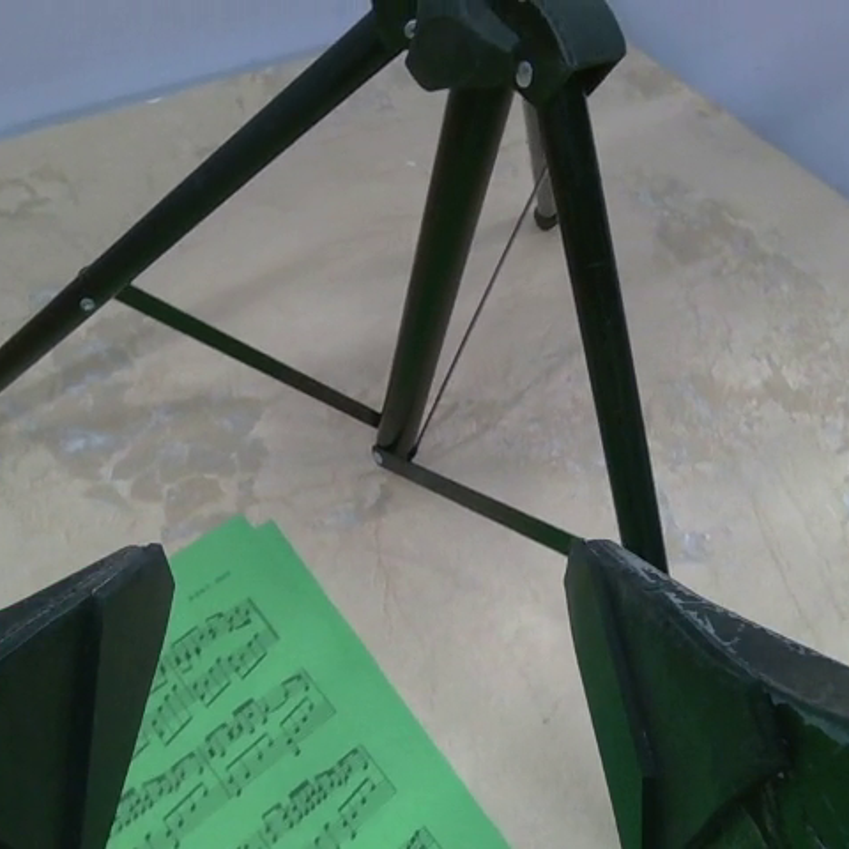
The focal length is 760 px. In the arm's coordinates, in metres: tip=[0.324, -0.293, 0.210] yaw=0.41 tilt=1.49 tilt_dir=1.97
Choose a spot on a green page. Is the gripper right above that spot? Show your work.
Green page: at (285, 759)
Spot straight below the gripper: (322, 789)
Offset right in the image ≈ -0.016 m
Offset up in the image ≈ 0.010 m
Image right, in the arm's axes = (cos(yaw), sin(yaw)) = (cos(0.41), sin(0.41)) = (0.917, 0.399)
Image up, in the arm's axes = (-sin(yaw), cos(yaw)) = (-0.399, 0.917)
Move = offset right * image right + offset up * image up = -0.016 * (0.917, 0.399) + 0.010 * (-0.399, 0.917) = (-0.019, 0.003) m
Goal = tip + move = (0.324, -0.293) + (-0.019, 0.003) = (0.305, -0.290) m
Length of the move = sqrt((-0.019)^2 + 0.003^2) = 0.019 m
Lined up (within 0.02 m)? 0.019 < 0.02, so yes
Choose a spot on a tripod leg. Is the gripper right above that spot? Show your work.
Tripod leg: at (352, 61)
Spot straight below the gripper: (322, 789)
Offset right in the image ≈ -0.012 m (measured parallel to the ground, though from here the point appears right of the landing spot)
Offset up in the image ≈ 0.128 m
Image right, in the arm's axes = (cos(yaw), sin(yaw)) = (cos(0.41), sin(0.41)) = (0.917, 0.399)
Image up, in the arm's axes = (-sin(yaw), cos(yaw)) = (-0.399, 0.917)
Move = offset right * image right + offset up * image up = -0.012 * (0.917, 0.399) + 0.128 * (-0.399, 0.917) = (-0.062, 0.113) m
Goal = tip + move = (0.324, -0.293) + (-0.062, 0.113) = (0.262, -0.180) m
Length of the move = sqrt((-0.062)^2 + 0.113^2) = 0.129 m
Lined up (within 0.02 m)? 0.129 >= 0.02, so no
